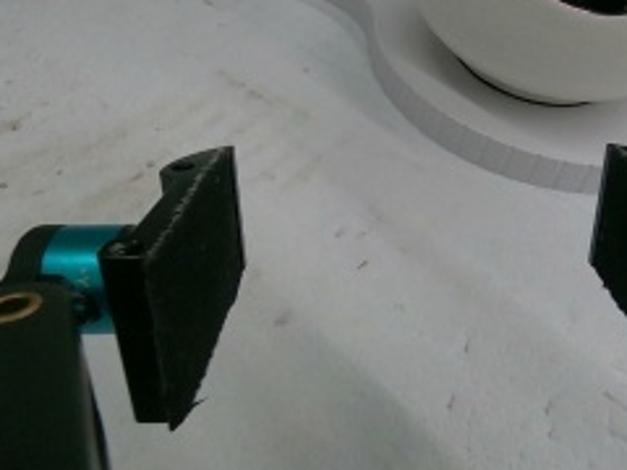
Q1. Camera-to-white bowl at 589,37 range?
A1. 16.8 centimeters.

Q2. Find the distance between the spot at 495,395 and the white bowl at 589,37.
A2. 11.4 centimeters.

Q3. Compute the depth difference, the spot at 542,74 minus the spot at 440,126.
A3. -3.1 centimeters.

